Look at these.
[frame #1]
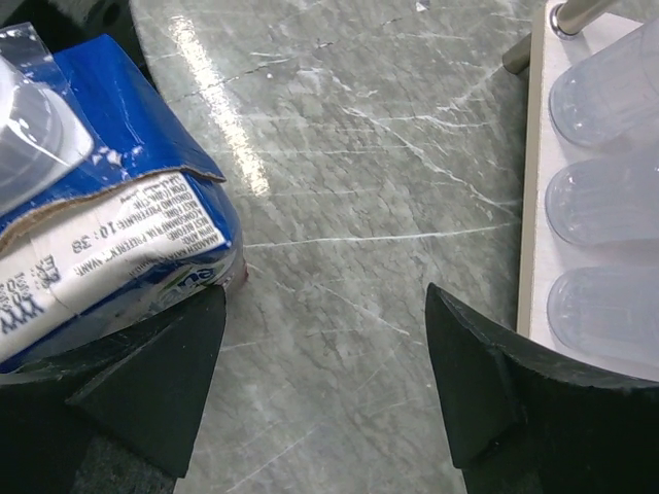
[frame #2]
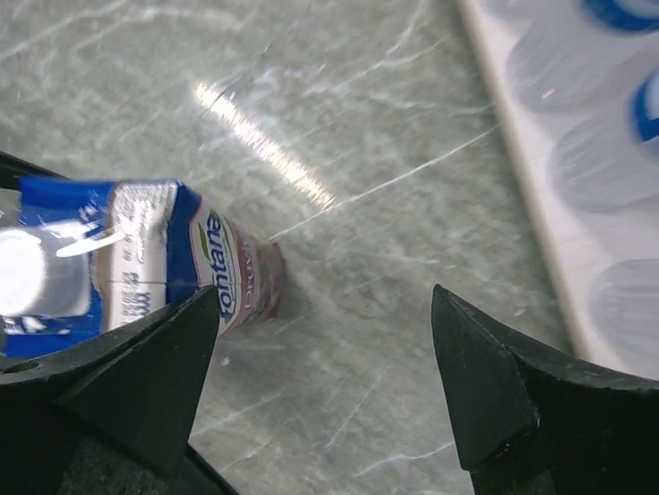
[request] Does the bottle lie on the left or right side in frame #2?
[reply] Right
